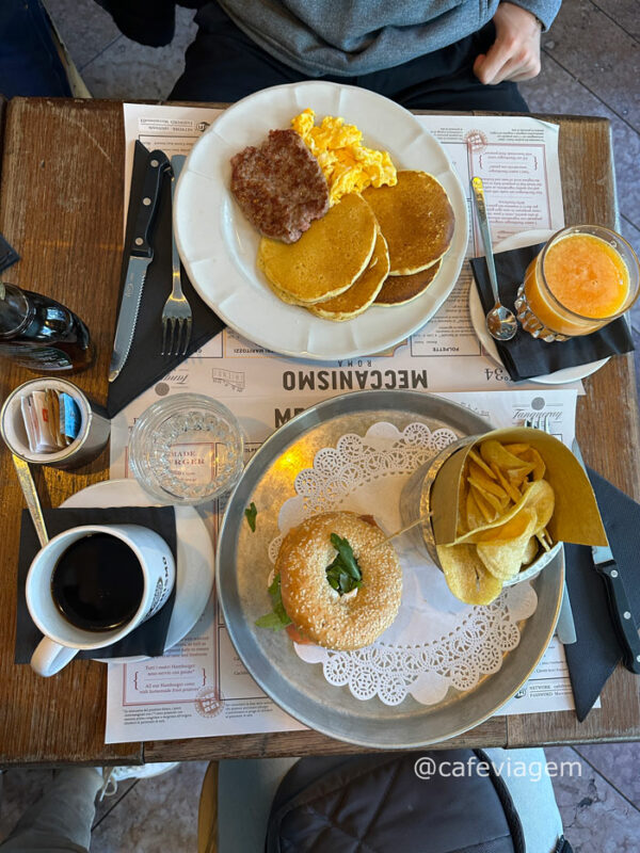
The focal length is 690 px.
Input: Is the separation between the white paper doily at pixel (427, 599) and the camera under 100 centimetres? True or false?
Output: true
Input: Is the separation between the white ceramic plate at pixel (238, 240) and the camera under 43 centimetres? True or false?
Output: false
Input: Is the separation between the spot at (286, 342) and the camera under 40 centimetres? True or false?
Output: false
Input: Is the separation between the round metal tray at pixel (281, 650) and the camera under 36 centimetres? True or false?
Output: false
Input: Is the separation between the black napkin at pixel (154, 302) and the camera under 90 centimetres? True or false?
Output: true
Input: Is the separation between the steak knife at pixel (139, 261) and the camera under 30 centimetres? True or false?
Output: false
